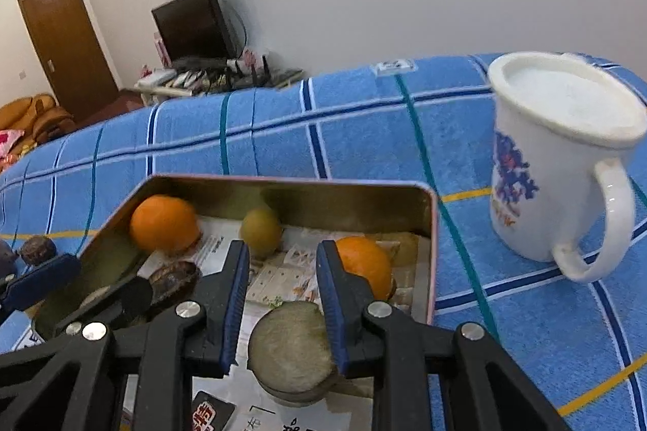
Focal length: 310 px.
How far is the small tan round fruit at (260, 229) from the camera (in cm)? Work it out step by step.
Actual span ≈ 2.9 cm
Opposite edges: (250, 211), (273, 252)
Apparent span = √((273 − 250)² + (252 − 211)²) = 47 px
Depth = focal length × actual span ÷ apparent span = 310 × 2.9 ÷ 47 = 19.1 cm
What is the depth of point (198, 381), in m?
0.13
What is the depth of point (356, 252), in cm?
14.2
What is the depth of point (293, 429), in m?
0.10
